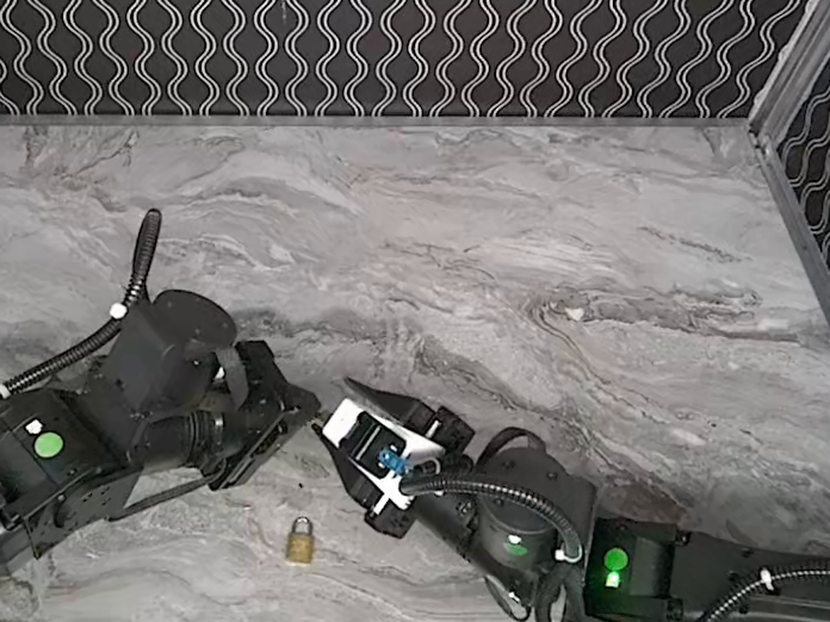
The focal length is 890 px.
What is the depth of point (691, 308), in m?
1.040
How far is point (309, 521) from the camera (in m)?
0.877
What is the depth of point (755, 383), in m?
0.975
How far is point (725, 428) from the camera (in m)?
0.945
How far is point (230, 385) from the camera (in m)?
0.640
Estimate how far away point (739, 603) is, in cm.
51.8
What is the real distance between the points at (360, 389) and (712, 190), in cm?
69.2
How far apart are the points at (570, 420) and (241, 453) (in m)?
0.457
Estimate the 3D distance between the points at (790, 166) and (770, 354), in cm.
36.6
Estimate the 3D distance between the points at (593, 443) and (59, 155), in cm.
75.2
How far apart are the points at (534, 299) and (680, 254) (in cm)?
20.3
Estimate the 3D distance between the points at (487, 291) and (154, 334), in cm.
61.6
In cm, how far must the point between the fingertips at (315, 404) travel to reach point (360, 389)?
4.7
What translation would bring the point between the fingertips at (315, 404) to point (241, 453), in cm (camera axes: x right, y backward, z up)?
-5.5, 8.5, -1.7
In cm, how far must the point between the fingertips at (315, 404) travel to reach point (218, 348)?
20.4
